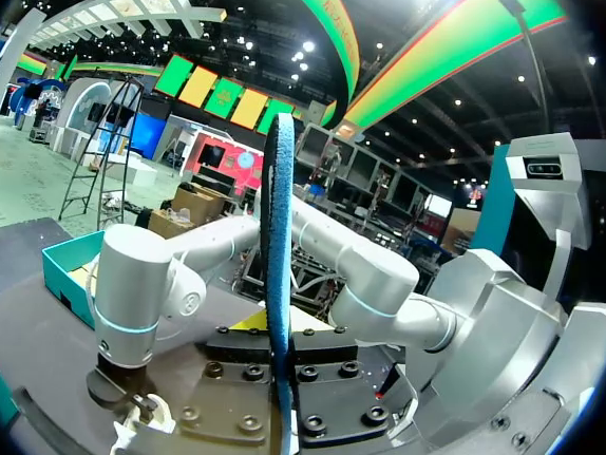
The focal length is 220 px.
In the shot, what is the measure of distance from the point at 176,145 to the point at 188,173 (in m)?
1.142

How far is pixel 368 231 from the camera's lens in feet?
8.304

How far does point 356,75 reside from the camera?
4.466 m

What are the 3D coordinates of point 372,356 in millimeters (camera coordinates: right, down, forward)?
(832, 1514, 2235)

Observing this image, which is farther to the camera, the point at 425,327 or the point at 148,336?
the point at 425,327

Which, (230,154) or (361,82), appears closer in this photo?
(361,82)

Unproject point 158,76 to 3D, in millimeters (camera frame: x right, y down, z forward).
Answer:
(-5138, -5507, 5436)

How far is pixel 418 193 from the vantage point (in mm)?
2459

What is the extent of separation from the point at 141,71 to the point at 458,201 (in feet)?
41.291

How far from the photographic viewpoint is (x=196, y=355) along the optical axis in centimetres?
57.4

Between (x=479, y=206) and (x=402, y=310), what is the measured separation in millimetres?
7785

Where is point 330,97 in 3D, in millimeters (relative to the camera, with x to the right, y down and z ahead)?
(932, -4111, 6215)

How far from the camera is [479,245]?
5.599ft

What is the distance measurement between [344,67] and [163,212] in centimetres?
466.0

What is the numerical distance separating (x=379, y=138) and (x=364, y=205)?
5.202 metres

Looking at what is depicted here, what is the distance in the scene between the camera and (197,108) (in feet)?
20.182

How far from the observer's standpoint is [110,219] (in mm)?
2124

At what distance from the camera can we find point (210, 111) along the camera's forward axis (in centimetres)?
638.0

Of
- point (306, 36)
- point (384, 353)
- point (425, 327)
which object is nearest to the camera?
point (425, 327)

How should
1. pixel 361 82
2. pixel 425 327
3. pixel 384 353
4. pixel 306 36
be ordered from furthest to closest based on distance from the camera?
pixel 361 82 > pixel 306 36 > pixel 384 353 > pixel 425 327

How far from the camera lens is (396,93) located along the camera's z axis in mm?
4216

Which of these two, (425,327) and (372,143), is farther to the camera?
(372,143)

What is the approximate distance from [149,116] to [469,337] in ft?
29.606
